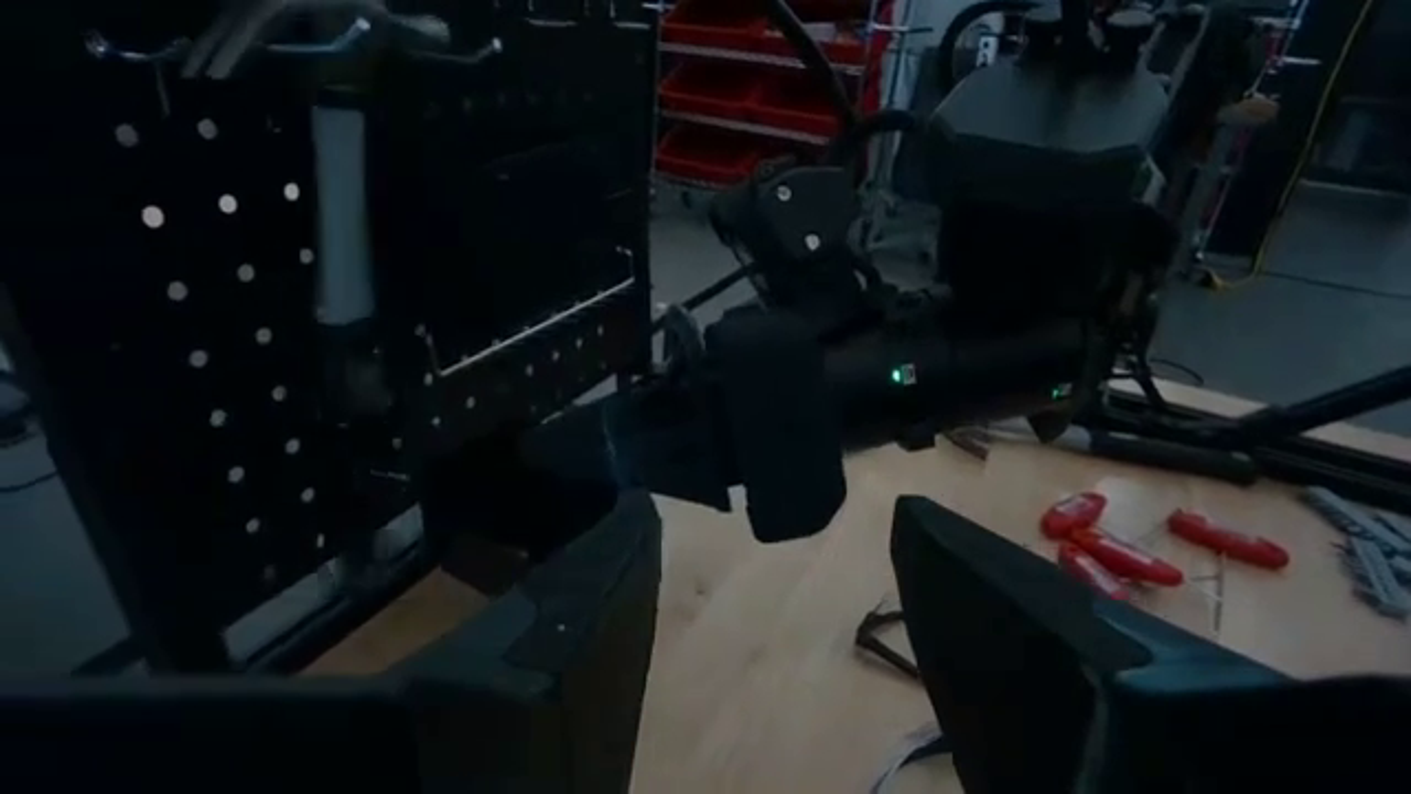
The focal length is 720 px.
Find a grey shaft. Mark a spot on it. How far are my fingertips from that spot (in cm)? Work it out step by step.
Where the fingertips would meet: at (776, 527), depth: about 11.0 cm
Grey shaft: at (345, 296), depth: about 38.6 cm
Forward = object depth - fingertip depth = 38.6 - 11.0 = 27.6 cm
Right of the fingertips: about -20.9 cm
Down from the fingertips: about -7.7 cm
Total distance = sqrt(forward^2 + right^2 + down^2) = sqrt(27.6^2 + (-20.9)^2 + (-7.7)^2) = 35.5 cm
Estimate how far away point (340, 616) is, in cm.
41.7
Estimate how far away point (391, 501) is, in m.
0.451
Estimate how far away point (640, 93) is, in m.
0.583
